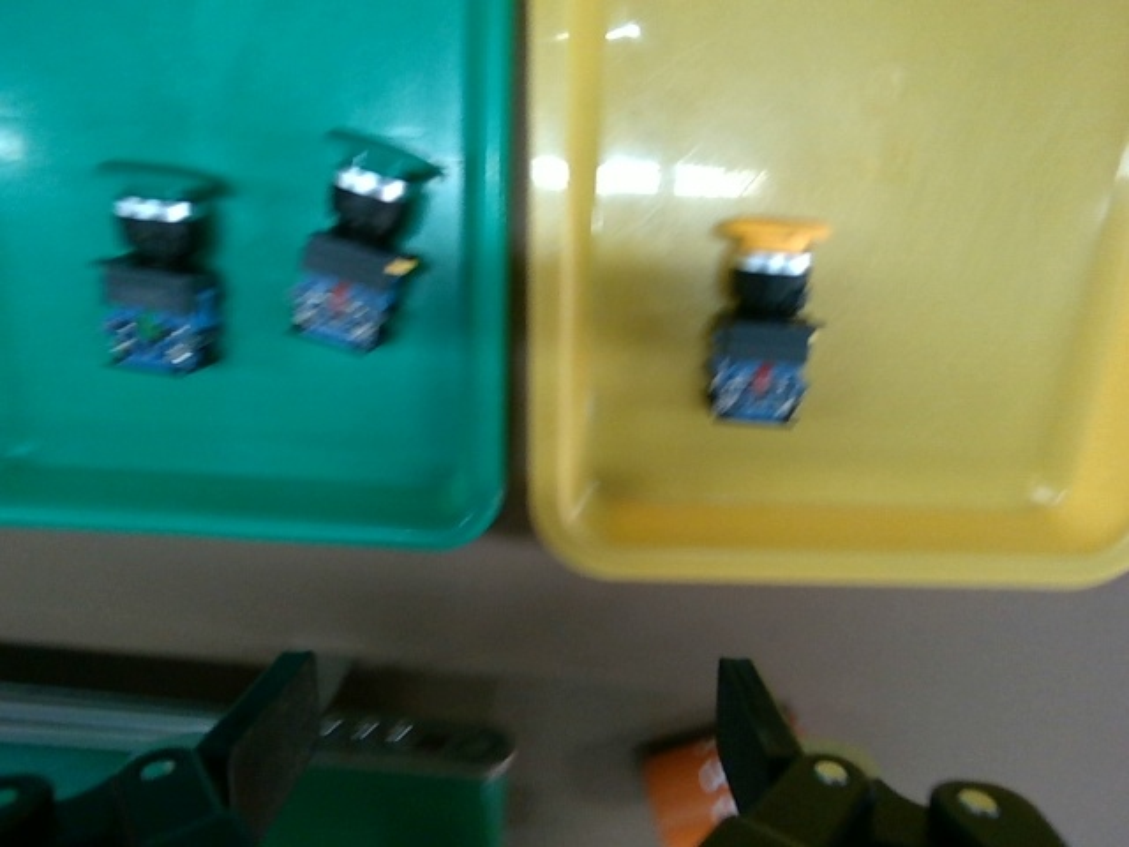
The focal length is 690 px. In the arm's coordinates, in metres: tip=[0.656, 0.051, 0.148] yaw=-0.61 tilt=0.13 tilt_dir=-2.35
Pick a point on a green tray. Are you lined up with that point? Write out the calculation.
Green tray: at (300, 440)
Going straight down, the gripper lands at: (546, 499)
Error right in the picture ≈ -0.110 m
Error up in the picture ≈ 0.018 m
Picture right, in the arm's axes = (cos(yaw), sin(yaw)) = (cos(-0.61), sin(-0.61)) = (0.820, -0.573)
Picture up, in the arm's axes = (-sin(yaw), cos(yaw)) = (0.573, 0.820)
Move = error right × picture right + error up × picture up = -0.110 × (0.820, -0.573) + 0.018 × (0.573, 0.820) = (-0.080, 0.078) m
New position = tip + move = (0.656, 0.051) + (-0.080, 0.078) = (0.576, 0.129) m
Distance to move = √((-0.080)² + 0.078²) = 0.112 m
Lined up (within 0.02 m)? 0.112 ≥ 0.02, so no
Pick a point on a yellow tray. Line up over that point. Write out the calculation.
Yellow tray: at (955, 454)
Going straight down, the gripper lands at: (546, 499)
Error right in the picture ≈ 0.181 m
Error up in the picture ≈ 0.012 m
Picture right, in the arm's axes = (cos(yaw), sin(yaw)) = (cos(-0.61), sin(-0.61)) = (0.820, -0.573)
Picture up, in the arm's axes = (-sin(yaw), cos(yaw)) = (0.573, 0.820)
Move = error right × picture right + error up × picture up = 0.181 × (0.820, -0.573) + 0.012 × (0.573, 0.820) = (0.155, -0.094) m
New position = tip + move = (0.656, 0.051) + (0.155, -0.094) = (0.811, -0.043) m
Distance to move = √(0.155² + (-0.094)²) = 0.181 m
Lined up already (within 0.02 m)? 0.181 ≥ 0.02, so no
